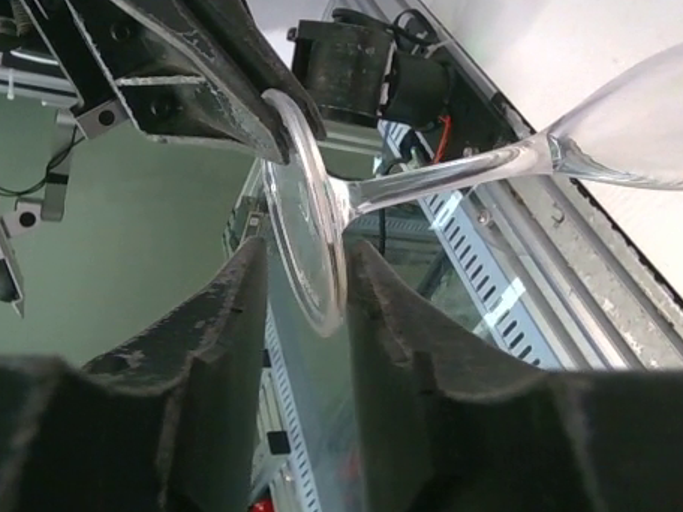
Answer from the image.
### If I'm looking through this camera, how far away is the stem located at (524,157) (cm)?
Approximately 18.0 cm.

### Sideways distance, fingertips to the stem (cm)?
Right: 6.8 cm.

